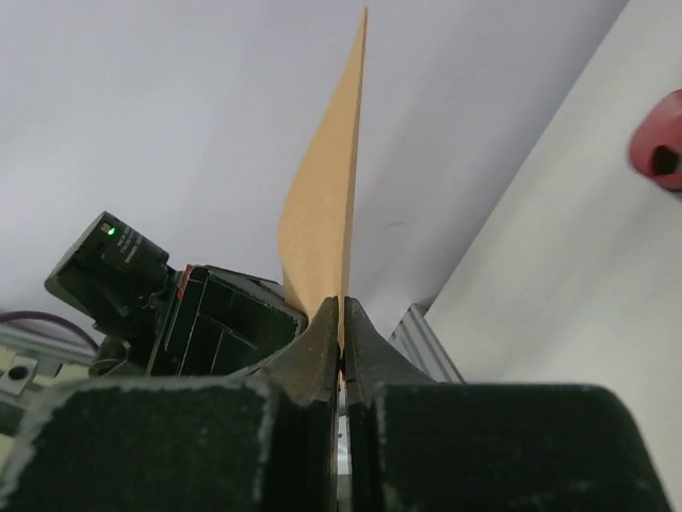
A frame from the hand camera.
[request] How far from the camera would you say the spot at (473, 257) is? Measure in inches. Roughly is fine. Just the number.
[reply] 27
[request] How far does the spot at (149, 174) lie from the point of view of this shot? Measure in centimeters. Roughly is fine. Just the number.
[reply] 62
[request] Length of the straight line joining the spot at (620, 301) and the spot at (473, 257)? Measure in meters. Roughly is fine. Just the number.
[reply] 0.27
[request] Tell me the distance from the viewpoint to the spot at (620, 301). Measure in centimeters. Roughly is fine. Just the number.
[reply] 43
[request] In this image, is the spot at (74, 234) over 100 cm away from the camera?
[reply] no
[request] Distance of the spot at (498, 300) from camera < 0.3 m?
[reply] no
